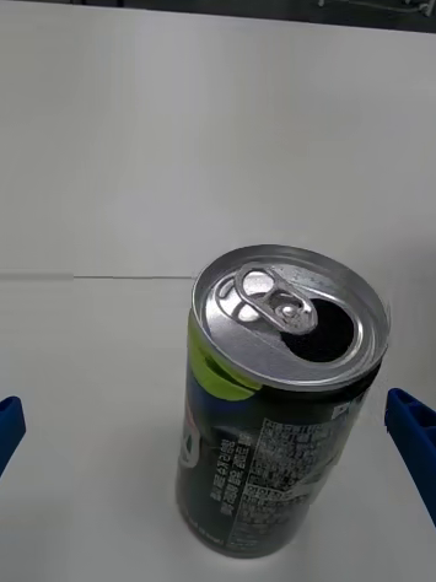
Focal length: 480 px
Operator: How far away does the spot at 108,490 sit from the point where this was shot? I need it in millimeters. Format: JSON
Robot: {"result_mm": 193}
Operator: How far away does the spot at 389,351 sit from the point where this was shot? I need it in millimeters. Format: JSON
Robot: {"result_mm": 261}
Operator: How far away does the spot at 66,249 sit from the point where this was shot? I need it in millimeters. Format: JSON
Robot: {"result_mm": 298}
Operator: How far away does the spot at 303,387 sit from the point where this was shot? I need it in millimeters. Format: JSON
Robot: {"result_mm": 111}
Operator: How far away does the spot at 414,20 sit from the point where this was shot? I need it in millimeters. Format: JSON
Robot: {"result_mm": 3729}
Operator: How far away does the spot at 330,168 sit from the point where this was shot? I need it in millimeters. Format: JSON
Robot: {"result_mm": 406}
